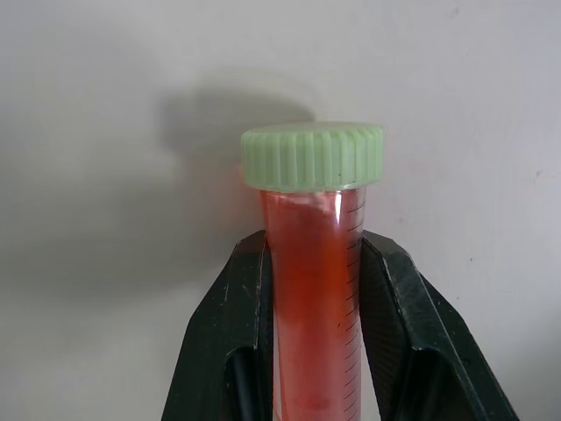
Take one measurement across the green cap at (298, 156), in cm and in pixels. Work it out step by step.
True span ~ 3.3 cm
Endpoints: (242, 159), (381, 153)
Span in pixels = sqrt((381 - 242)**2 + (159 - 153)**2) = 139 px
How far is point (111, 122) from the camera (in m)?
0.089
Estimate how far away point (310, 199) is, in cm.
8.0
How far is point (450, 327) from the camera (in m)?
0.064
